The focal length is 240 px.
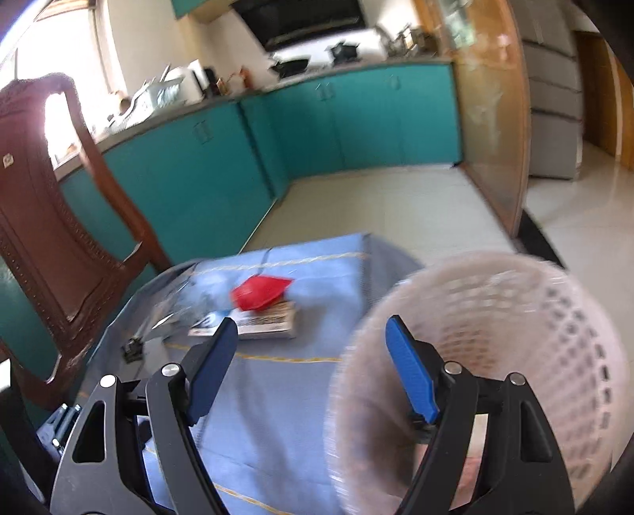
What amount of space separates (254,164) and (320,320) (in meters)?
1.278

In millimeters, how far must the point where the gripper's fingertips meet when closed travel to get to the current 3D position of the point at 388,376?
99

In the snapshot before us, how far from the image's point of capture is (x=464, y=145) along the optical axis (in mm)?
1273

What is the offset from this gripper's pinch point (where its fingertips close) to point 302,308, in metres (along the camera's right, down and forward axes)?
(-0.015, 0.024, 0.156)

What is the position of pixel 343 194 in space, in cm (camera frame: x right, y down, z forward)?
(18.4, -39.1, 149.4)

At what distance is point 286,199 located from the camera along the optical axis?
1.645 meters

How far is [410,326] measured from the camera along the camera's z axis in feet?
0.640

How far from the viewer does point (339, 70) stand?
3.935 feet

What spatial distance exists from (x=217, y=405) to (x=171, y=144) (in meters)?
0.915

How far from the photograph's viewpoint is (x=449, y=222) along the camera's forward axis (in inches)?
40.71

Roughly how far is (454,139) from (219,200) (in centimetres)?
150.6

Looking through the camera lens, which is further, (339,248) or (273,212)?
(273,212)

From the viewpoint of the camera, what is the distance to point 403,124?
1.345m

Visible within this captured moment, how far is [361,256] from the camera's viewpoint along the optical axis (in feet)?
1.073

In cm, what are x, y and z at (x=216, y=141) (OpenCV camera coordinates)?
(-46.5, -55.2, 100.5)

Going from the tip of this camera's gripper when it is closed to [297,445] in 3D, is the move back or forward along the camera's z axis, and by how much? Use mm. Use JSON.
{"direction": "forward", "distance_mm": 30}

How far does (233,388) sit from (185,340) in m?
0.124

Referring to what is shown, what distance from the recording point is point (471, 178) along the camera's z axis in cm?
127.3

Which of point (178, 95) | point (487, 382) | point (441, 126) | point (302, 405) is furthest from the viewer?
point (441, 126)

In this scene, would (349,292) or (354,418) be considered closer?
(354,418)

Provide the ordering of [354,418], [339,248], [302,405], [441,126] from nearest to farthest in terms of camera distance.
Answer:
[354,418] → [302,405] → [339,248] → [441,126]

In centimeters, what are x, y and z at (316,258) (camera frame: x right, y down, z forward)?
(0.4, 0.2, 34.9)

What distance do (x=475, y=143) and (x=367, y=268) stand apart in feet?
4.382

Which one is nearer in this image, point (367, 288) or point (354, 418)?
point (354, 418)

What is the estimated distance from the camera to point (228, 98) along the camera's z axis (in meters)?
1.038

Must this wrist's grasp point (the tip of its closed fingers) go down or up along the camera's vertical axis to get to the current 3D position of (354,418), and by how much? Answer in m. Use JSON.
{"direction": "down", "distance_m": 0.070}

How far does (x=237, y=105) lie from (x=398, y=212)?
1071 mm
